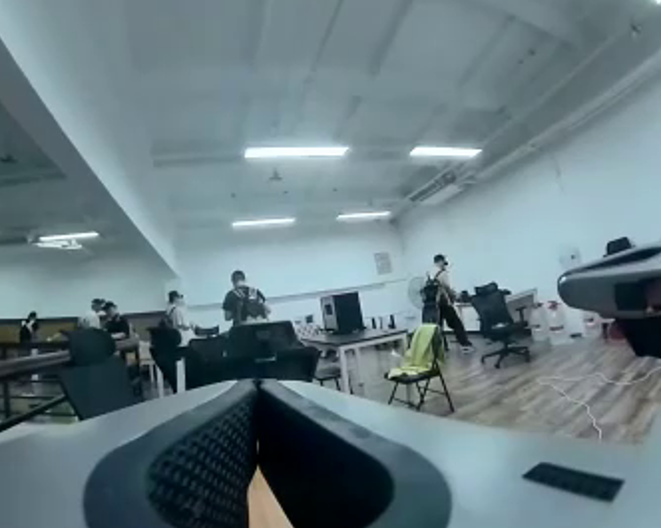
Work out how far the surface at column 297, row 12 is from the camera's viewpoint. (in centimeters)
234.9
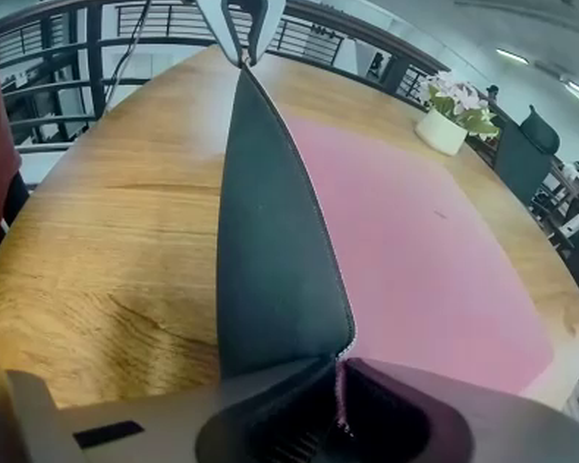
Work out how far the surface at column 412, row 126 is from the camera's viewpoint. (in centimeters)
51.9
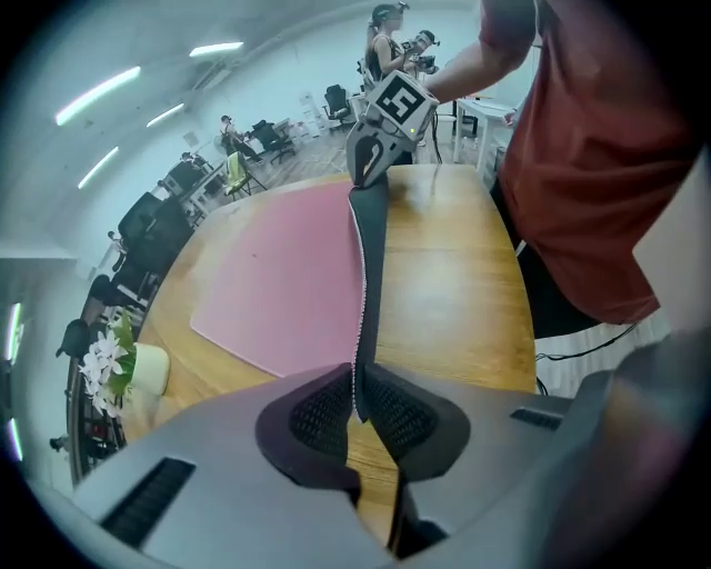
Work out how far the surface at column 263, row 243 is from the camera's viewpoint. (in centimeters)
31.5
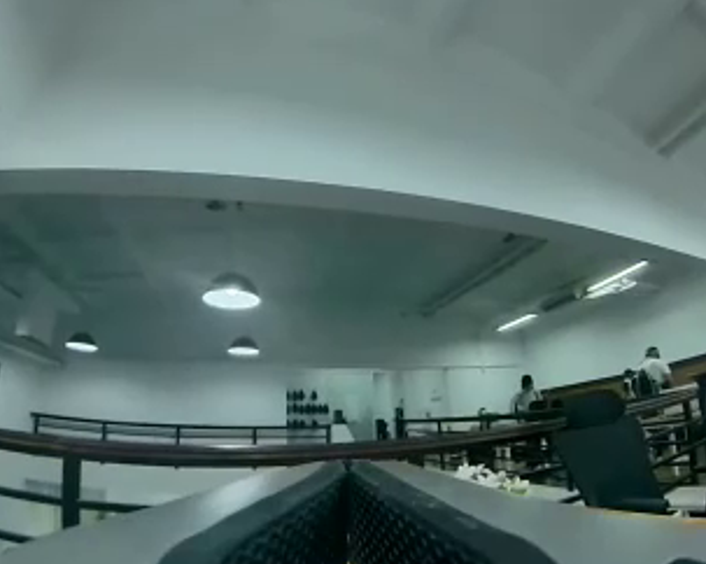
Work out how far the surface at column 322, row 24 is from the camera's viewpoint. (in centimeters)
222.1
